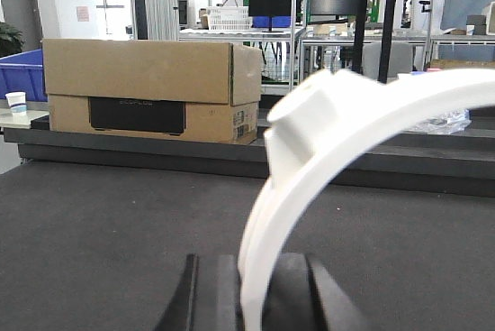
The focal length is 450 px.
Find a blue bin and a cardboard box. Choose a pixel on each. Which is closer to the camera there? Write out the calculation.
Blue bin: pixel (19, 72), depth ≈ 168.0 cm
Cardboard box: pixel (155, 89), depth ≈ 98.6 cm
Depths: 98.6 < 168.0
Answer: cardboard box
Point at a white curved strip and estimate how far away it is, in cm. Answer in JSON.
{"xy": [328, 140], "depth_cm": 8.9}
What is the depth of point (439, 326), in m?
0.54
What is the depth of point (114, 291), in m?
0.61
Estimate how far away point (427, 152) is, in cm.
107.0
